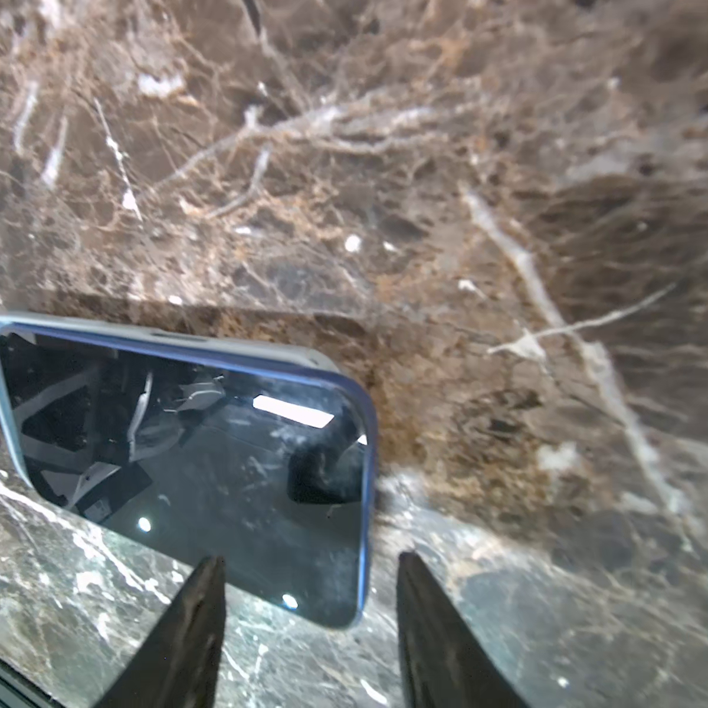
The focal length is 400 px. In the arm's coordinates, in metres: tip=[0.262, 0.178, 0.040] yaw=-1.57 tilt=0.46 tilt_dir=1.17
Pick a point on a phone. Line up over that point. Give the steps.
Phone: at (206, 443)
Where the gripper would land: (334, 524)
Gap right in the picture ≈ -0.041 m
Gap up in the picture ≈ 0.016 m
Picture right, in the arm's axes = (cos(yaw), sin(yaw)) = (cos(-1.57), sin(-1.57)) = (0.001, -1.000)
Picture up, in the arm's axes = (-sin(yaw), cos(yaw)) = (1.000, 0.001)
Move = gap right × picture right + gap up × picture up = -0.041 × (0.001, -1.000) + 0.016 × (1.000, 0.001) = (0.016, 0.041) m
Target = tip + move = (0.262, 0.178) + (0.016, 0.041) = (0.278, 0.219) m
Length of the move = √(0.016² + 0.041²) = 0.044 m
Lined up already (within 0.02 m)? 0.044 ≥ 0.02, so no
